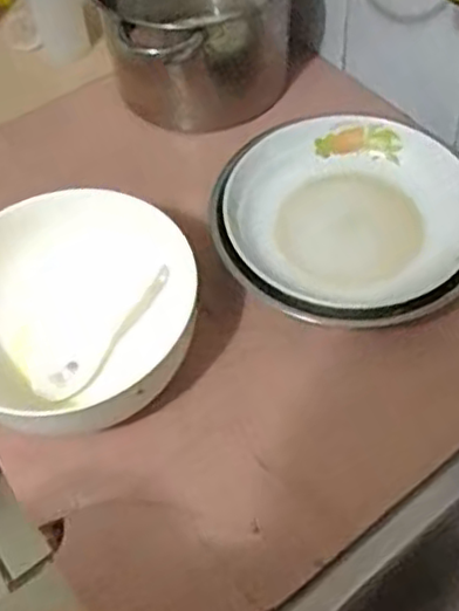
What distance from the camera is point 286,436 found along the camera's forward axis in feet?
1.807

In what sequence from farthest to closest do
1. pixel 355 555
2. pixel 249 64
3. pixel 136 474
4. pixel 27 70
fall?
pixel 27 70, pixel 249 64, pixel 136 474, pixel 355 555

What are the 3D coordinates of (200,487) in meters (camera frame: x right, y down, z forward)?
(-0.019, 0.122, 0.536)

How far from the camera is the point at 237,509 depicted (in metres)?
0.526

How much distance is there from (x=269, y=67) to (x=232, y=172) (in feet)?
0.401

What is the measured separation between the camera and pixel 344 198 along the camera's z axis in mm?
630

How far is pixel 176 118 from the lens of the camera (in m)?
0.713

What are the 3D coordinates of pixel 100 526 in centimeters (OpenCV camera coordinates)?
(-8.3, 14.1, 51.6)

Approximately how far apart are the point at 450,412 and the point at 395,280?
0.114m

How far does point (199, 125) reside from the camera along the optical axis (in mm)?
720

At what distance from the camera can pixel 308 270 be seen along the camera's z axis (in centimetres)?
61.0

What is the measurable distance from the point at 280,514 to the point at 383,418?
9.8 cm

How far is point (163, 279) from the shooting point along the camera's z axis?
0.596 m

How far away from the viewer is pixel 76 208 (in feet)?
1.859

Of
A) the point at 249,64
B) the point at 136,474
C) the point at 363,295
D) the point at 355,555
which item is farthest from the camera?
the point at 249,64

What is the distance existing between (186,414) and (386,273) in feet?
0.630

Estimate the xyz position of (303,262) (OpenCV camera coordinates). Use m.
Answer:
(0.060, -0.035, 0.613)

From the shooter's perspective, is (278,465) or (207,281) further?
(207,281)

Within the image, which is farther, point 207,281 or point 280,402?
point 207,281

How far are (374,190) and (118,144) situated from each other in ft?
0.836

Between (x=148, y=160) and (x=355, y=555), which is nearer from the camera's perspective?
(x=355, y=555)

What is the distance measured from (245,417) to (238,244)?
0.436 ft

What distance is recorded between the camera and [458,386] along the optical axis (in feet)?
1.808
